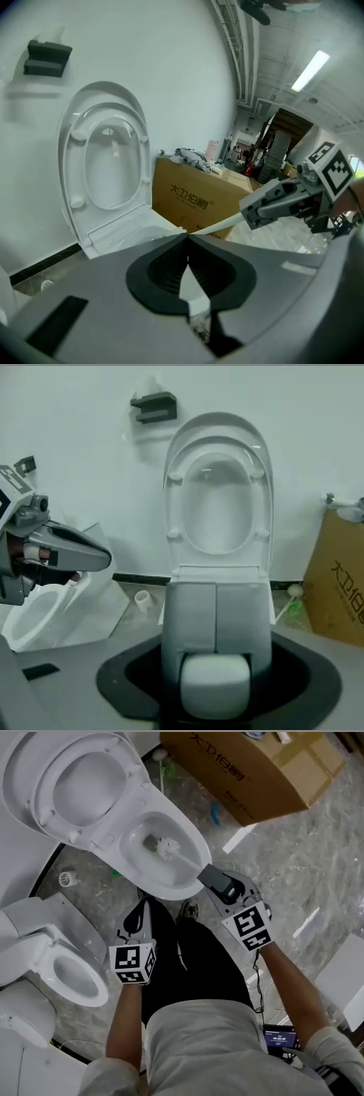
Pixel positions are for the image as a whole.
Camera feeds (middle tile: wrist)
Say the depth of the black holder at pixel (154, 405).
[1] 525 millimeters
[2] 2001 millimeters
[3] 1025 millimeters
1
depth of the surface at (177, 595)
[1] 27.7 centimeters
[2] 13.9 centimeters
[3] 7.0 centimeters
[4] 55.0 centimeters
3
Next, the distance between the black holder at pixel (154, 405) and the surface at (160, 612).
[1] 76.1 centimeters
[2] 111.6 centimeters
2
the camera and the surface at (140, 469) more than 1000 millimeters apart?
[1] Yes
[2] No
2
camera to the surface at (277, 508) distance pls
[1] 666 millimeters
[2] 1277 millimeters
1
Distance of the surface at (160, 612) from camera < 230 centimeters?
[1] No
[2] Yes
2
